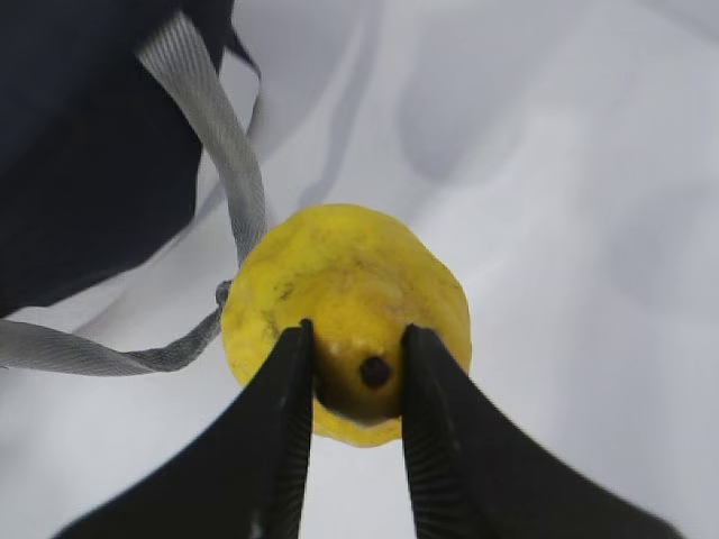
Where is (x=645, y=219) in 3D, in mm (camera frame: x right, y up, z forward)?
(179, 19, 350)

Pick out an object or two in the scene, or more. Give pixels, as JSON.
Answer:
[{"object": "pear", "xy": [337, 281]}]

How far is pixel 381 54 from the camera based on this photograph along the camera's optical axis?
0.385m

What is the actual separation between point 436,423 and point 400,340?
2.9cm

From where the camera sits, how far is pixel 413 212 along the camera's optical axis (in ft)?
1.179

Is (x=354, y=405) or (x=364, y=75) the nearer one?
(x=354, y=405)

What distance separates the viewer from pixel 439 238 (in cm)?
35.5

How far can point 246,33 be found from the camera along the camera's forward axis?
39.5cm

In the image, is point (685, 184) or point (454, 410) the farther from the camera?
point (685, 184)

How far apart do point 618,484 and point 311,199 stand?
0.824 feet

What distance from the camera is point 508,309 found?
0.342 metres

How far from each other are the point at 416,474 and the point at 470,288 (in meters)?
0.253

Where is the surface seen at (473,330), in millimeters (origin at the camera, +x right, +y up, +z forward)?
(69, -50, 340)

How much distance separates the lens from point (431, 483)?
0.279ft

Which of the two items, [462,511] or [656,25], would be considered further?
[656,25]

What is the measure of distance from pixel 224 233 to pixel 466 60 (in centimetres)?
20.3

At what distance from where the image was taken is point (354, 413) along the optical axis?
10.7 cm

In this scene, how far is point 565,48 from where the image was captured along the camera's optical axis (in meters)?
0.377
